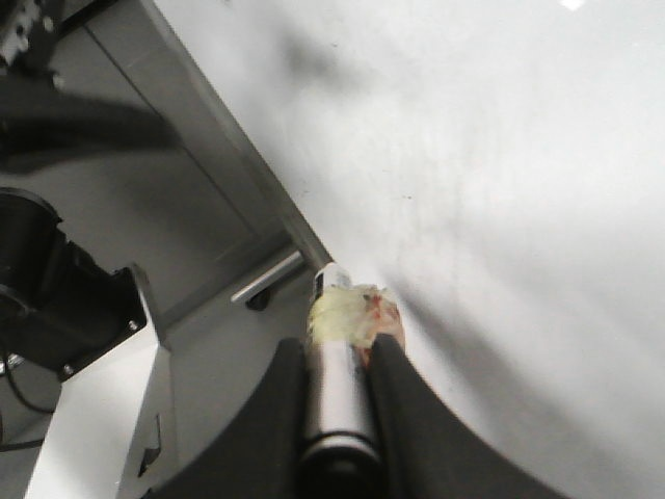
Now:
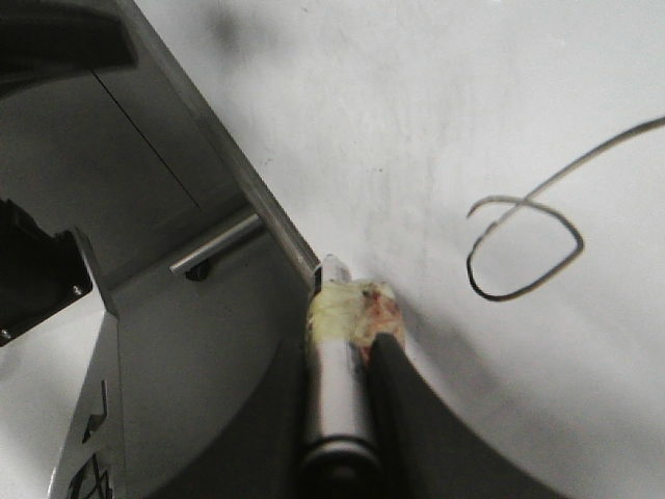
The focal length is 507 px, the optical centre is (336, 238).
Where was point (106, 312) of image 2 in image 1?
[159, 346]
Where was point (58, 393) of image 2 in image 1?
[115, 427]
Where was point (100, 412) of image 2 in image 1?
[155, 446]
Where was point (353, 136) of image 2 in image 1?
[383, 165]
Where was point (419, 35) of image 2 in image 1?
[441, 62]
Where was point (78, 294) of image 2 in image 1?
[134, 329]
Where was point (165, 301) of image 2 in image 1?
[226, 333]
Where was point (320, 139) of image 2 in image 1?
[352, 170]
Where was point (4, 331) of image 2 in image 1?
[67, 366]
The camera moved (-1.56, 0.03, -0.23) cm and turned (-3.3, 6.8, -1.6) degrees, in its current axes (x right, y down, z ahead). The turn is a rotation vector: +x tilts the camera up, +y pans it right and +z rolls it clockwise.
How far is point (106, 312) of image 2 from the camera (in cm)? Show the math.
Match in image 1: (159, 346)
Lens distortion: small
Corrected for the turn = (159, 346) rotated by (3.3, -6.8, 1.6) degrees = (88, 314)
Parallax in x = 88 - 106 = -18 px
Pixels from centre = 88 - 336 = -248 px
Depth = (focal length * move right - pixels from centre * move ahead) / parallax = (507 * (-1.56) - (-248) * (-0.23)) / (-18) = (-790.92 - 57.04) / (-18) = -847.96 / (-18) = 47.1 cm
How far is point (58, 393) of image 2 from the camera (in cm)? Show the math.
Match in image 1: (115, 427)
Lens distortion: small
Corrected for the turn = (115, 427) rotated by (3.3, -6.8, 1.6) degrees = (39, 398)
Parallax in x = 39 - 58 = -19 px
Pixels from centre = 39 - 336 = -297 px
Depth = (focal length * move right - pixels from centre * move ahead) / parallax = (507 * (-1.56) - (-297) * (-0.23)) / (-19) = (-790.92 - 68.31) / (-19) = -859.23 / (-19) = 45.2 cm
